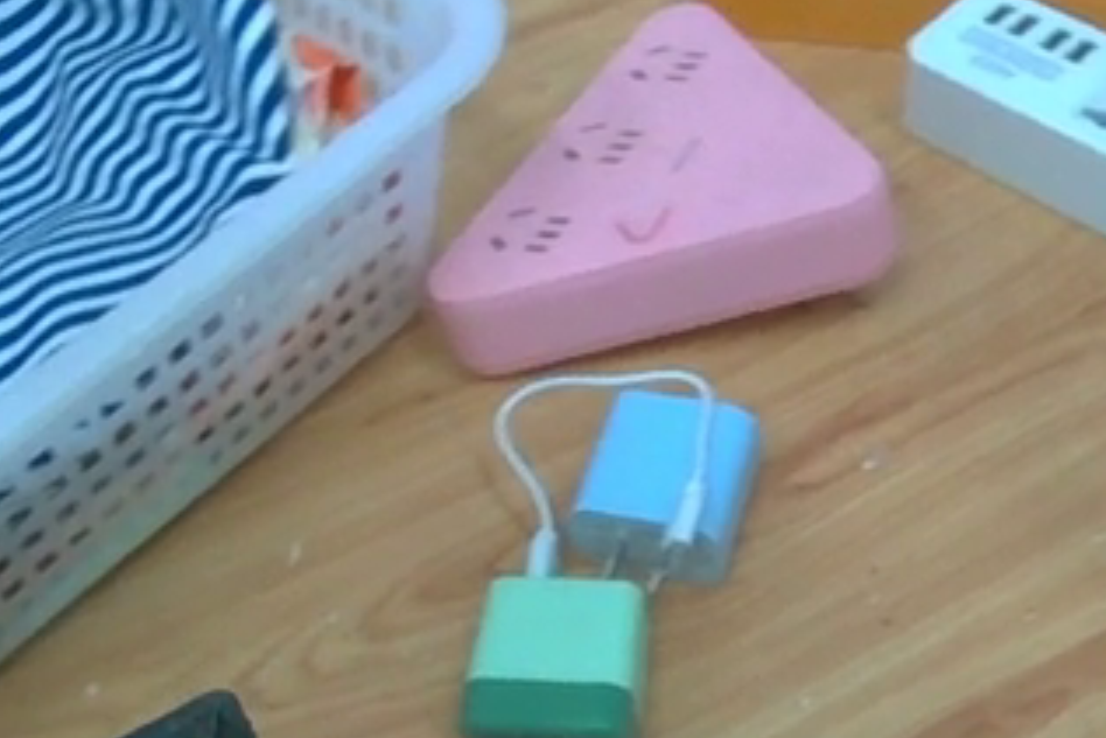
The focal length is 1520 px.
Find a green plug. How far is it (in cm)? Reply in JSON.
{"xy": [558, 655], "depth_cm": 36.7}
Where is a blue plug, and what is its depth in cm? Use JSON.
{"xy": [628, 505], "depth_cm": 39.2}
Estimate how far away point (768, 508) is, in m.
0.42
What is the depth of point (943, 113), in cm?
48.8
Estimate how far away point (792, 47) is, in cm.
53.7
